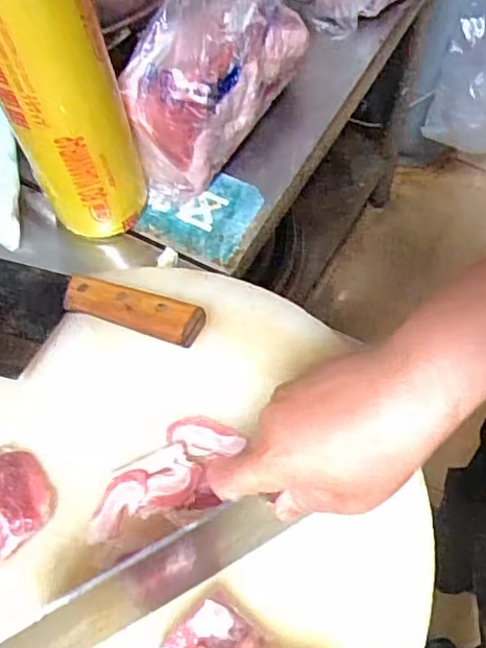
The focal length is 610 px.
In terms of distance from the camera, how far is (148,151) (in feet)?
1.810

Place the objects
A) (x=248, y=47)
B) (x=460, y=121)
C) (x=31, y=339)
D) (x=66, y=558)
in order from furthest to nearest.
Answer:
(x=460, y=121), (x=248, y=47), (x=31, y=339), (x=66, y=558)

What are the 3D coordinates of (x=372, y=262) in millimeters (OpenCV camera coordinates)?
(310, -145, 1445)

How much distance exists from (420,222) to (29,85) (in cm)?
117.0

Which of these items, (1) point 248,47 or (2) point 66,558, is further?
(1) point 248,47

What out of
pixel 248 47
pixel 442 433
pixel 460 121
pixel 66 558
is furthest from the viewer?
pixel 460 121

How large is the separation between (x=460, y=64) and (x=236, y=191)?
73.7 cm

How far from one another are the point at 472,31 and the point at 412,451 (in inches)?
41.52

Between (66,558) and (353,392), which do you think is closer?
(353,392)

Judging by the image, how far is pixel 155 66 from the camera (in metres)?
0.509

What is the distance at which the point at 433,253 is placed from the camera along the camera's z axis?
1.447 meters

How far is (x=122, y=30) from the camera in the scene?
1.853ft

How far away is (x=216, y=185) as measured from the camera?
1.942 feet

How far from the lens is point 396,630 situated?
380mm

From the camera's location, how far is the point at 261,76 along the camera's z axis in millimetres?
556

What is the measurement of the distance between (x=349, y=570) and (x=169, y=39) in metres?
0.424

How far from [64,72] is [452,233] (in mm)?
1192

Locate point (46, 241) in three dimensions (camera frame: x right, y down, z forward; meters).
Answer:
(-0.191, -0.080, 0.616)

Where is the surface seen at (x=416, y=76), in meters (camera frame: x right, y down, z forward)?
(0.344, -0.485, 1.208)

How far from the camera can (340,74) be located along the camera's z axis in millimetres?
672

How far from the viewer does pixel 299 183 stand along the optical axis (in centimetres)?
60.9

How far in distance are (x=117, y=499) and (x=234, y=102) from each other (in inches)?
13.47

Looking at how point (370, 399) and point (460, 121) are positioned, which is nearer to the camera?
point (370, 399)
